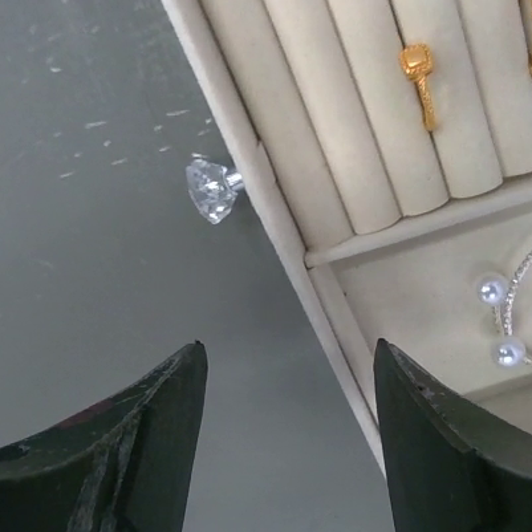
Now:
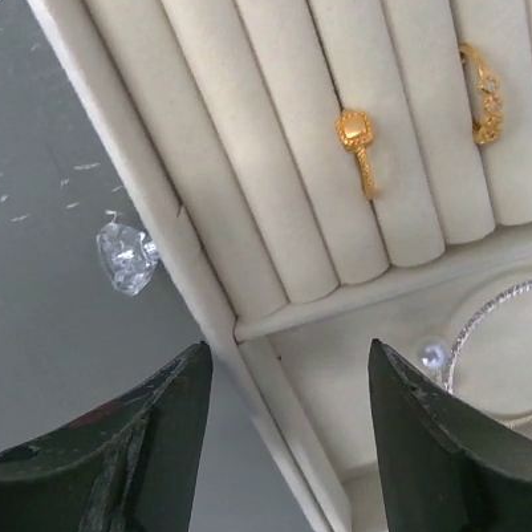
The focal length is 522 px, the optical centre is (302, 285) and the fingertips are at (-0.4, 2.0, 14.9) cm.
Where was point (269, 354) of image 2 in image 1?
[336, 289]
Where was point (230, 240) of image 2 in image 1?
[302, 174]
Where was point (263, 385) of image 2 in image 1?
[331, 315]
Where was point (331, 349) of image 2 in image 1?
[393, 286]
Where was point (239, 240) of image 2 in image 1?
[310, 172]
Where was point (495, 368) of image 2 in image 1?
out of view
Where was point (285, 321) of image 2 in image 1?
[352, 248]
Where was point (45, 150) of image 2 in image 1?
[143, 99]
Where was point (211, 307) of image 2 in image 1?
[285, 231]
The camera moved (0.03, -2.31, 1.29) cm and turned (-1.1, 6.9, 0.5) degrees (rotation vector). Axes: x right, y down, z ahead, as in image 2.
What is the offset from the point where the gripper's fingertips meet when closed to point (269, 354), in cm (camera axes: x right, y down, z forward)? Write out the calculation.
In image 1: (336, 289)
Lens distortion: small
With the camera's turn undone = (336, 289) rotated by (1.1, -6.9, -0.5) degrees = (273, 279)
Shift in y = 279 - 354 = -75 px
Pixels from centre = 279 - 285 = -6 px
Depth = (focal length × move down - pixels from centre × move ahead) / shift = (522 × (-2.31) - (-6) × 1.29) / (-75) = (-1205.82 - (-7.74)) / (-75) = -1198.08 / (-75) = 16.0 cm
Right of the camera = (x - centre x) × depth / focal length = (269 - 302) × 16.0 / 522 = -1.0 cm
Down from the camera = (y - centre y) × depth / focal length = (354 - 285) × 16.0 / 522 = 2.1 cm
From the fingertips = (right, down, depth) - fingertips = (-1.0, 2.1, 16.0) - (-0.4, 2.0, 14.9) = (-0.6, 0.1, 1.1) cm
Between the fingers? maybe
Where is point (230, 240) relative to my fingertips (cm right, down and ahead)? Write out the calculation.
In image 1: (302, 174)
Lens distortion: small
With the camera's turn undone = (302, 174) rotated by (1.1, -6.9, -0.5) degrees = (238, 163)
Shift in y = 163 - 240 = -77 px
Pixels from centre = 163 - 285 = -122 px
Depth = (focal length × move down - pixels from centre × move ahead) / shift = (522 × (-2.31) - (-122) × 1.29) / (-77) = (-1205.82 - (-157.38)) / (-77) = -1048.44 / (-77) = 13.6 cm
Right of the camera = (x - centre x) × depth / focal length = (230 - 302) × 13.6 / 522 = -1.9 cm
Down from the camera = (y - centre y) × depth / focal length = (240 - 285) × 13.6 / 522 = -1.2 cm
From the fingertips = (right, down, depth) - fingertips = (-1.9, -1.2, 13.6) - (-0.4, 2.0, 14.9) = (-1.5, -3.2, -1.3) cm
Between the fingers? no
